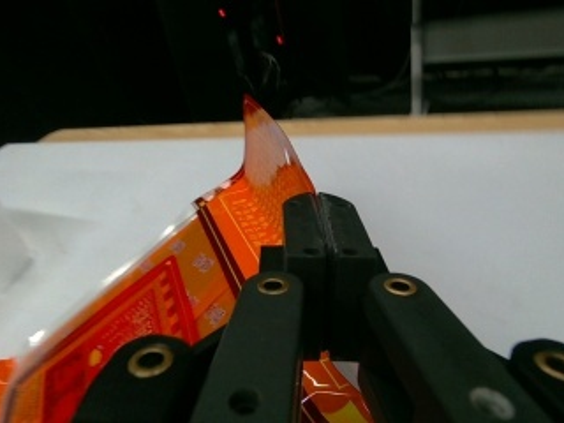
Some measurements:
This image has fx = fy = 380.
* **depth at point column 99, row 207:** 0.37 meters
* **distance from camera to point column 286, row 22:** 1.82 meters
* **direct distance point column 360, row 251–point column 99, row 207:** 0.35 meters
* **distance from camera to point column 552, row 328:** 0.18 meters
